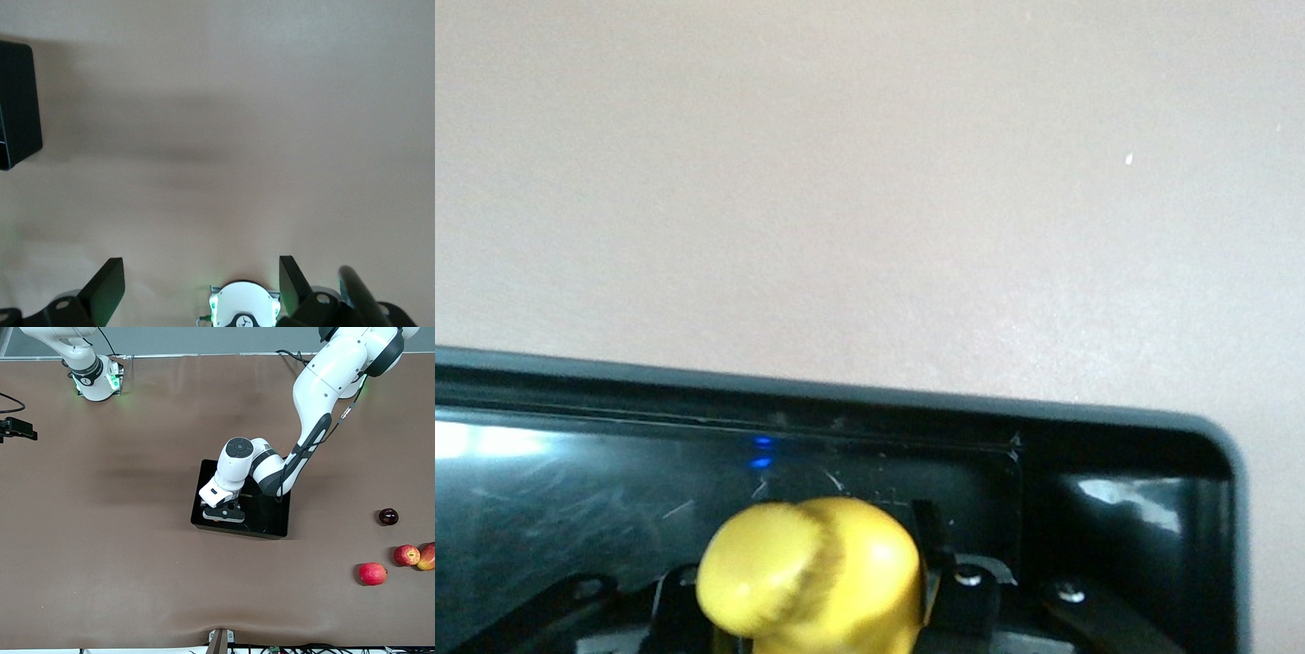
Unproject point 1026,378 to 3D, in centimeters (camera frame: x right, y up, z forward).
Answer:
(6.2, -2.0, 22.2)

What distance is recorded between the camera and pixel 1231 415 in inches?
9.16

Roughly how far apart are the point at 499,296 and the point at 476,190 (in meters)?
0.040

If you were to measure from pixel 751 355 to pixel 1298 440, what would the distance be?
0.753 feet

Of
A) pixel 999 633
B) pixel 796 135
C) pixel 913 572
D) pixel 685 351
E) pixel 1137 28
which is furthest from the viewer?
pixel 1137 28

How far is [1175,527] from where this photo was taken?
0.136 meters

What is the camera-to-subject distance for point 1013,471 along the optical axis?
0.211 m

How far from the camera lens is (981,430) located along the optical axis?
0.200 meters

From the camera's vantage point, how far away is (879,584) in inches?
4.22

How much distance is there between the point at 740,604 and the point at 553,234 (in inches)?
6.39

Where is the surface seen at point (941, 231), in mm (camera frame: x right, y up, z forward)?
(29, 38, 228)

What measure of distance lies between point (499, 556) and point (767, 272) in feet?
0.423

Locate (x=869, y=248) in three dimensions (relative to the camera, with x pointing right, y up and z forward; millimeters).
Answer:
(0, 30, 222)

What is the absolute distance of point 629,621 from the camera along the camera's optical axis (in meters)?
0.110

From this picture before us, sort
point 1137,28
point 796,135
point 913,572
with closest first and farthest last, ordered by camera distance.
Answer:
point 913,572
point 796,135
point 1137,28

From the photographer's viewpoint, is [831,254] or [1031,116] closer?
[831,254]

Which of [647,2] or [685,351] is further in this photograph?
[647,2]

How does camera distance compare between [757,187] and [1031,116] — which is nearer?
[757,187]

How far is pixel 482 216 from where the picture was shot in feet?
0.669

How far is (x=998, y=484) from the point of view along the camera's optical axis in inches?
8.29

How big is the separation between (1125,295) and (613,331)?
0.201 meters

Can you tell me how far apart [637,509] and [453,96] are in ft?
0.533

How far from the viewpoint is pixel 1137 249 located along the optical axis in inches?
9.43
